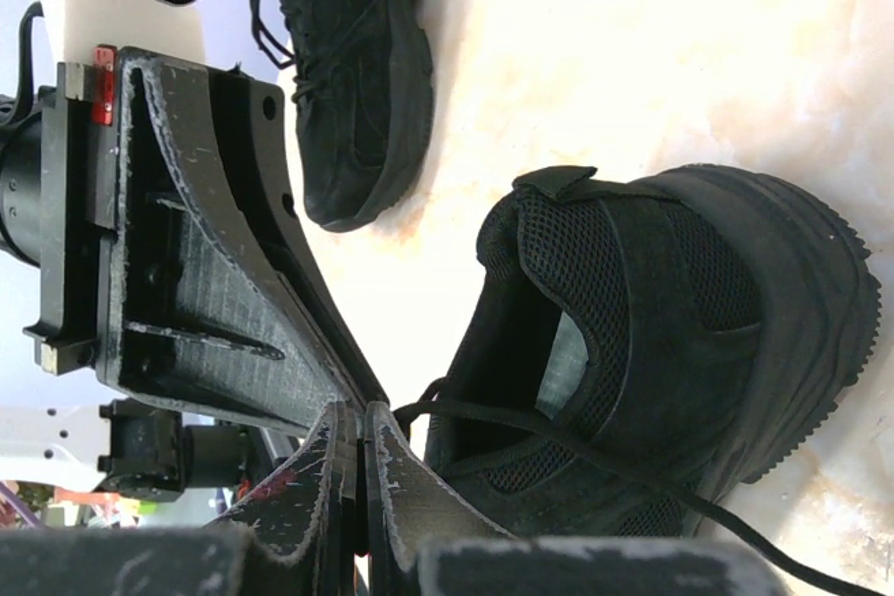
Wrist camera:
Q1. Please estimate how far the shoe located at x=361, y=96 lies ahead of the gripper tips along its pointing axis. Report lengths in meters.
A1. 0.280 meters

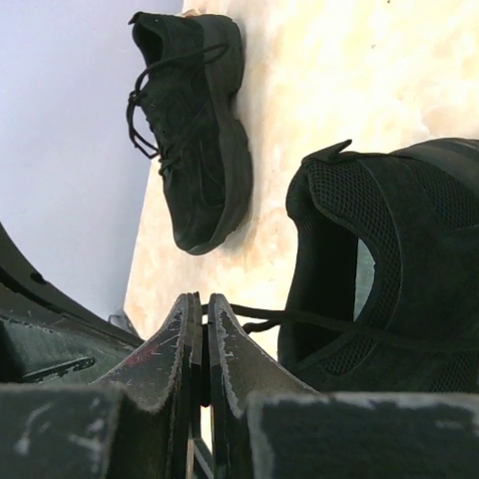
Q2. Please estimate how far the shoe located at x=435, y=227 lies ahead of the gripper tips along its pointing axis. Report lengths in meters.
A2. 0.031 meters

